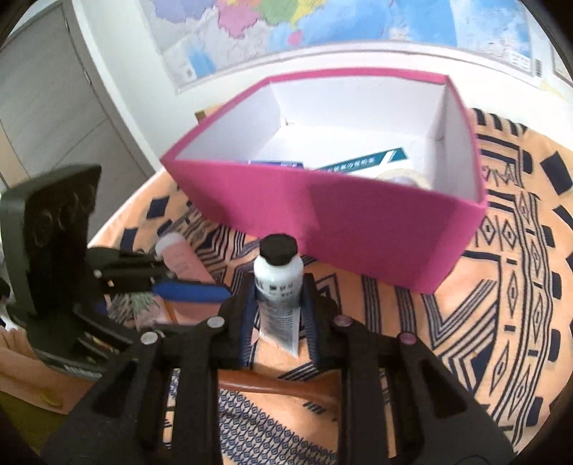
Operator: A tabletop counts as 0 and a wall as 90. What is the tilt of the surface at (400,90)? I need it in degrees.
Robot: 88 degrees
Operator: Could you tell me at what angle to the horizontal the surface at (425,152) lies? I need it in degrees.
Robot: 3 degrees
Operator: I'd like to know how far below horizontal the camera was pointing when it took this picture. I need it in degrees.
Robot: 48 degrees
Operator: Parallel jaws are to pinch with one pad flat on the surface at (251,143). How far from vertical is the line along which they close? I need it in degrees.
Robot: 90 degrees
